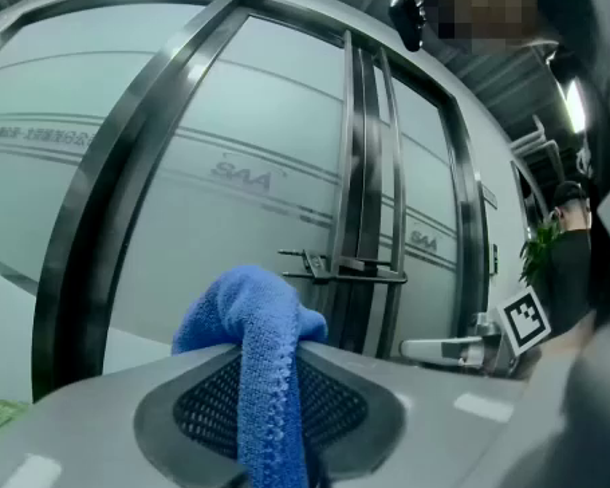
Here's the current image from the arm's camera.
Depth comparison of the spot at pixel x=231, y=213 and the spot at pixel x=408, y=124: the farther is the spot at pixel x=408, y=124.
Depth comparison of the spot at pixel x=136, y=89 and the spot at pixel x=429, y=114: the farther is the spot at pixel x=429, y=114.
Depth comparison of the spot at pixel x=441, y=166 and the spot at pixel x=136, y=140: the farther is the spot at pixel x=441, y=166.
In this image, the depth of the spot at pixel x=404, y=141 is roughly 33.2 in.
